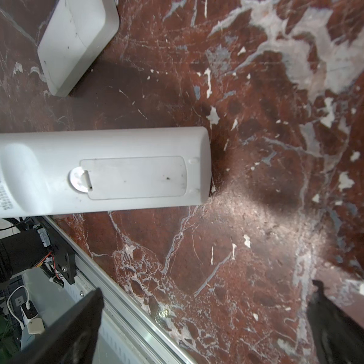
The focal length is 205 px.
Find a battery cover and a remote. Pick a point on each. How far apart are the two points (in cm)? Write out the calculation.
Battery cover: at (132, 178), depth ≈ 12.1 cm
Remote: at (107, 170), depth ≈ 11.9 cm
Gap in the image plane ≈ 1.4 cm
Depth gap = 12.1 - 11.9 = 0.2 cm
Straight-line distance = √(gap in the image plane² + depth gap²) = √(1.4² + 0.2²) = 1.4 cm
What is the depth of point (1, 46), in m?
0.346
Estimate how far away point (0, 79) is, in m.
0.386
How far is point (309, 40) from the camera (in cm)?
9.8
